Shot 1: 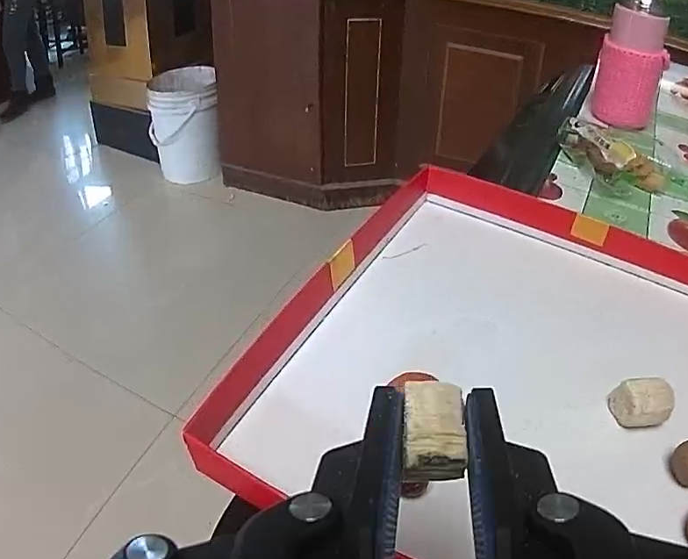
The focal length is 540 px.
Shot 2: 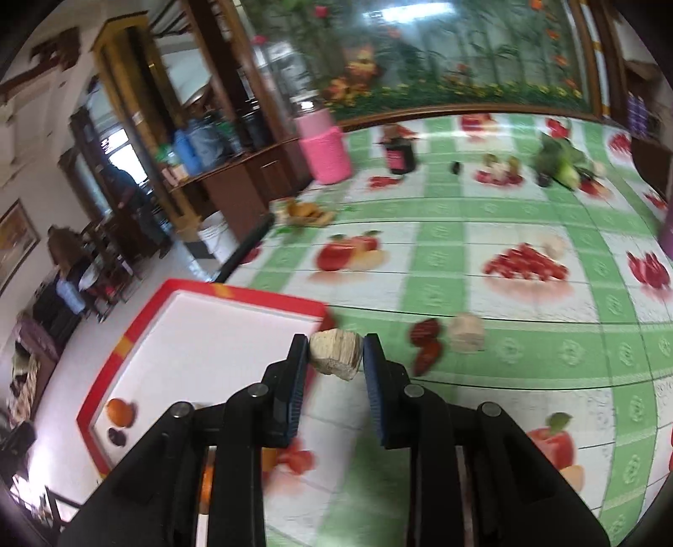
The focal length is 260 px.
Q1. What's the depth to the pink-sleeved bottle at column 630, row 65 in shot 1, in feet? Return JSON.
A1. {"answer_ft": 1.7}

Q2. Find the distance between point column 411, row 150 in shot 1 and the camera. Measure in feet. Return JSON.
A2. {"answer_ft": 5.5}

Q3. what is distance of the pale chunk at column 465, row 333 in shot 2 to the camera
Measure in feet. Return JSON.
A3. {"answer_ft": 0.5}

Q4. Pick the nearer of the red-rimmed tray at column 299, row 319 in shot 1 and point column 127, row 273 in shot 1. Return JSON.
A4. {"answer": "red-rimmed tray at column 299, row 319 in shot 1"}

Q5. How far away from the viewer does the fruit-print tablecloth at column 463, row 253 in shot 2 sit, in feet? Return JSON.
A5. {"answer_ft": 0.8}

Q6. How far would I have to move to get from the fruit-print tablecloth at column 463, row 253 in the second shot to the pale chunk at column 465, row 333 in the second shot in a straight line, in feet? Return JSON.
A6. {"answer_ft": 0.4}

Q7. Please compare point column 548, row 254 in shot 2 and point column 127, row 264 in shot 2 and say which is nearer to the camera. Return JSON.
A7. {"answer": "point column 548, row 254 in shot 2"}

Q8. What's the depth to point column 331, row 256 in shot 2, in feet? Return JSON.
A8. {"answer_ft": 1.0}

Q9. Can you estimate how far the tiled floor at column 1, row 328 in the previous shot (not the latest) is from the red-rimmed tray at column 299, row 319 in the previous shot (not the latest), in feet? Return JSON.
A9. {"answer_ft": 4.8}

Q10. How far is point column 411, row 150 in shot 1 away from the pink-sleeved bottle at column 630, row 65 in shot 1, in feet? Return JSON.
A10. {"answer_ft": 3.9}

